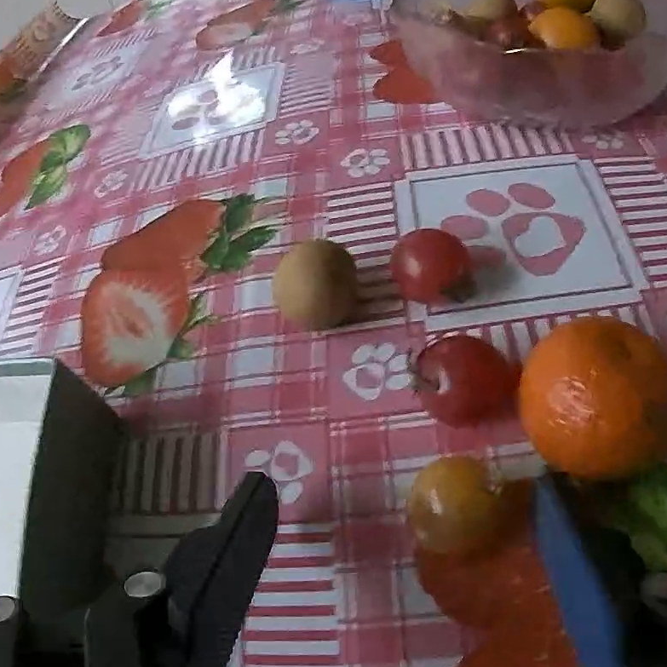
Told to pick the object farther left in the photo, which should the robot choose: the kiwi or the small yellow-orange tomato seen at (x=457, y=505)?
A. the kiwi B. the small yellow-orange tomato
A
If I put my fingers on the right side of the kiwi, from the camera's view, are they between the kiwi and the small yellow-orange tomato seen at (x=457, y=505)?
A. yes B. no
A
